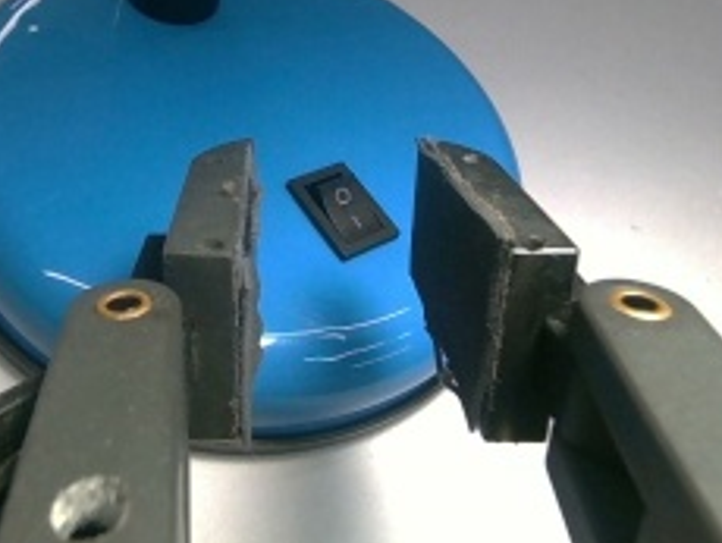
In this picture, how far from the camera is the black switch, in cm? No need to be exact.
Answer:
14
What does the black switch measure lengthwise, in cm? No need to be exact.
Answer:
2
